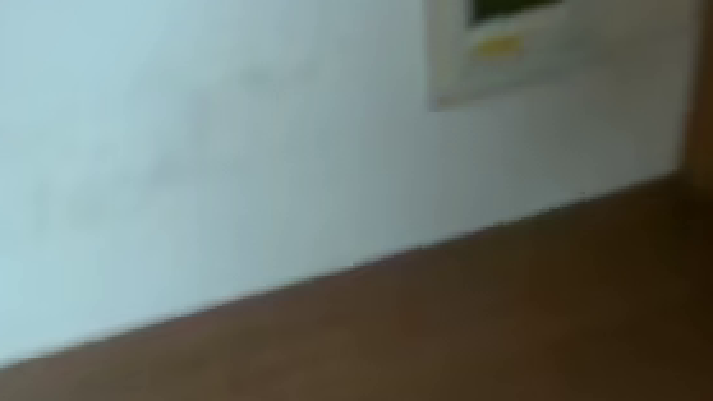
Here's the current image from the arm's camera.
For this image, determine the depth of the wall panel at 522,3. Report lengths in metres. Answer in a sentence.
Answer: The range from the camera to the wall panel at 522,3 is 0.669 m.
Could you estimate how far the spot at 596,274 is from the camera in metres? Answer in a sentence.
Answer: Measured from the camera, the spot at 596,274 is 0.697 m away.
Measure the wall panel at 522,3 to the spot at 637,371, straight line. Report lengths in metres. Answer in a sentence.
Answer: From the wall panel at 522,3 to the spot at 637,371 it is 0.278 m.
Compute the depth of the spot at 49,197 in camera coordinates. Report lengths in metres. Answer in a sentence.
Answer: The z-distance from the camera to the spot at 49,197 is 0.605 m.
